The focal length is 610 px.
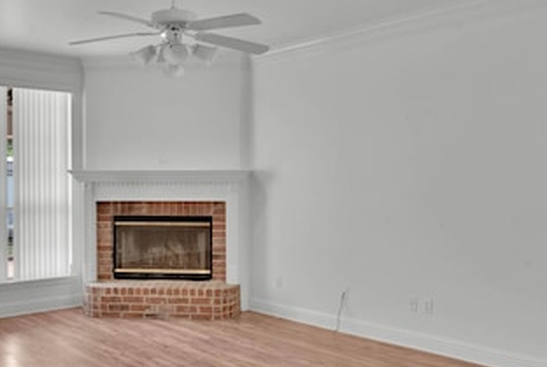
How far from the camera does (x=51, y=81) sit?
631 centimetres

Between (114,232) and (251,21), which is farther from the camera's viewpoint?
(114,232)

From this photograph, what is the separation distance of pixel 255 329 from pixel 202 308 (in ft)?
2.25

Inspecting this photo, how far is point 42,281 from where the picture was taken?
6290 millimetres

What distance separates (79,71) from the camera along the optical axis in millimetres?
6533

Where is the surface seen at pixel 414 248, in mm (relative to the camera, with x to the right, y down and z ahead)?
(1150, 546, 5306)

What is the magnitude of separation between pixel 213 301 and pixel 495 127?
3.07 m

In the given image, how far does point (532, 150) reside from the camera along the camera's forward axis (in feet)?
15.3

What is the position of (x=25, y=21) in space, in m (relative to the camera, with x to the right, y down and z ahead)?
(-2.10, -1.37, 4.89)

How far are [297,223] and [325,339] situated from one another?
1227 mm

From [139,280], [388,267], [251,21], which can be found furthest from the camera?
[139,280]

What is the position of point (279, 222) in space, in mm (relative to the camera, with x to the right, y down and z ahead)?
(40, 401, 6340)

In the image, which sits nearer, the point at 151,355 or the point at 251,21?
the point at 251,21

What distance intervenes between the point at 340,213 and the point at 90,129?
9.48ft

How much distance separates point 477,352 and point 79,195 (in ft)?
13.8

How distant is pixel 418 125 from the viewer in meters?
5.30

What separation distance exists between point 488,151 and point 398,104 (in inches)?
34.6

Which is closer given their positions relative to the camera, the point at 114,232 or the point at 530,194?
the point at 530,194

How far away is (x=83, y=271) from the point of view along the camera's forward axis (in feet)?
21.5

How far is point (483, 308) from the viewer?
489 cm

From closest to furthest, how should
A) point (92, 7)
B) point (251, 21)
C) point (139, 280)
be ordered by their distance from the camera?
point (251, 21) < point (92, 7) < point (139, 280)

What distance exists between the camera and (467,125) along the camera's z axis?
5003 mm

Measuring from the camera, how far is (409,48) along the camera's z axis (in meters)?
5.34
